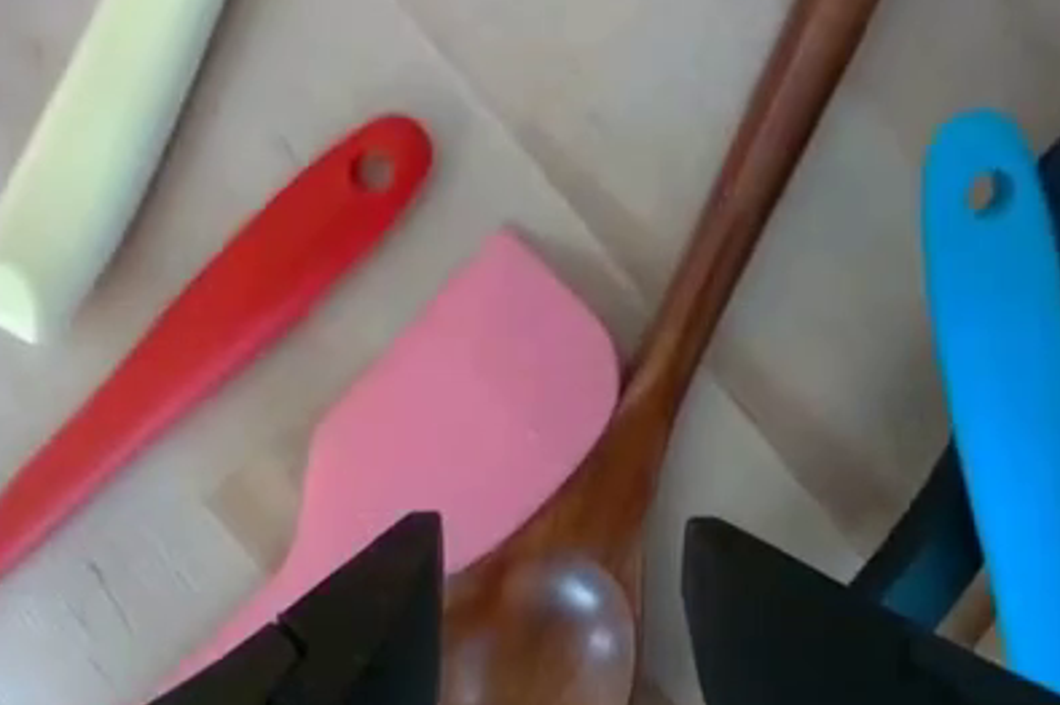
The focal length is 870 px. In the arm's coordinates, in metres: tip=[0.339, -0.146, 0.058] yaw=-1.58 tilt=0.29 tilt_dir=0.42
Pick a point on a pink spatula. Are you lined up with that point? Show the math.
Pink spatula: at (460, 432)
Going straight down, the gripper lands at: (576, 491)
Offset right in the image ≈ -0.020 m
Offset up in the image ≈ 0.010 m
Image right, in the arm's axes = (cos(yaw), sin(yaw)) = (cos(-1.58), sin(-1.58)) = (-0.009, -1.000)
Image up, in the arm's axes = (-sin(yaw), cos(yaw)) = (1.000, -0.009)
Move = offset right × image right + offset up × image up = -0.020 × (-0.009, -1.000) + 0.010 × (1.000, -0.009) = (0.010, 0.020) m
Goal = tip + move = (0.339, -0.146) + (0.010, 0.020) = (0.349, -0.126) m
Length of the move = √(0.010² + 0.020²) = 0.022 m
Lined up (within 0.02 m)? 0.022 ≥ 0.02, so no
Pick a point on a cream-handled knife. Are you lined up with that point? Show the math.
Cream-handled knife: at (65, 205)
Going straight down, the gripper lands at: (576, 491)
Offset right in the image ≈ -0.085 m
Offset up in the image ≈ 0.048 m
Image right, in the arm's axes = (cos(yaw), sin(yaw)) = (cos(-1.58), sin(-1.58)) = (-0.009, -1.000)
Image up, in the arm's axes = (-sin(yaw), cos(yaw)) = (1.000, -0.009)
Move = offset right × image right + offset up × image up = -0.085 × (-0.009, -1.000) + 0.048 × (1.000, -0.009) = (0.049, 0.085) m
Goal = tip + move = (0.339, -0.146) + (0.049, 0.085) = (0.388, -0.061) m
Length of the move = √(0.049² + 0.085²) = 0.098 m
Lined up (within 0.02 m)? 0.098 ≥ 0.02, so no
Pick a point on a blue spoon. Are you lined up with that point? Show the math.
Blue spoon: at (996, 282)
Going straight down, the gripper lands at: (576, 491)
Offset right in the image ≈ 0.056 m
Offset up in the image ≈ 0.034 m
Image right, in the arm's axes = (cos(yaw), sin(yaw)) = (cos(-1.58), sin(-1.58)) = (-0.009, -1.000)
Image up, in the arm's axes = (-sin(yaw), cos(yaw)) = (1.000, -0.009)
Move = offset right × image right + offset up × image up = 0.056 × (-0.009, -1.000) + 0.034 × (1.000, -0.009) = (0.033, -0.056) m
Goal = tip + move = (0.339, -0.146) + (0.033, -0.056) = (0.372, -0.202) m
Length of the move = √(0.033² + (-0.056)²) = 0.065 m
Lined up (within 0.02 m)? 0.065 ≥ 0.02, so no
